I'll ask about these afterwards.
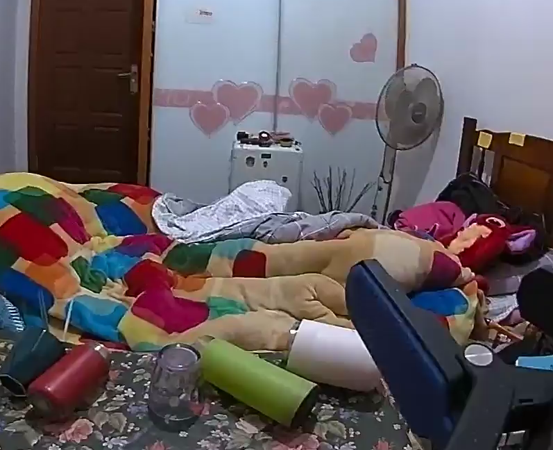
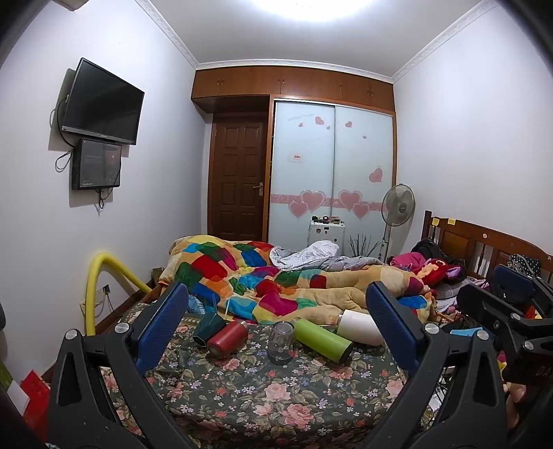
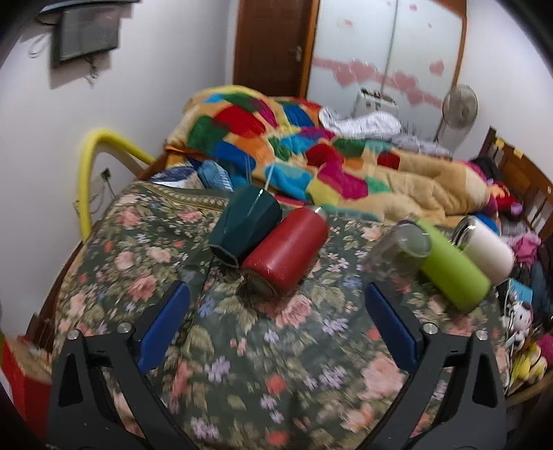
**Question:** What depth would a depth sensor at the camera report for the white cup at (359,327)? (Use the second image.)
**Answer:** around 48.0 cm

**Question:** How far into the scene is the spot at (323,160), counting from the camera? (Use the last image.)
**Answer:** around 60.9 cm

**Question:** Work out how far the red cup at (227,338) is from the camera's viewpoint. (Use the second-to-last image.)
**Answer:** around 46.0 cm

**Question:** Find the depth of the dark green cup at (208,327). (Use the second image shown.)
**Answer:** around 48.3 cm

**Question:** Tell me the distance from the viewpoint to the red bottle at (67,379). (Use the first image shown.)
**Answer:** around 46.3 cm

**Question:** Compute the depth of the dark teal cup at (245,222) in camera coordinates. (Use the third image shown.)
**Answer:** around 23.7 cm

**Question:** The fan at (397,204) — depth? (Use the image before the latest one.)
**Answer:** around 183.4 cm

